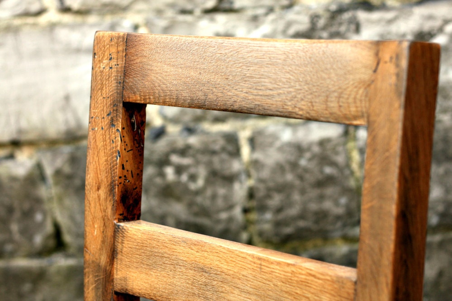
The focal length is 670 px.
> What's the actual width across the wooden chair near (263, 91), in cm? Leave out the unit.
41.1
> What is the true length of the chair back top rail near (254, 76), not its size in pixels, in cm? Leave out the unit.
29.2
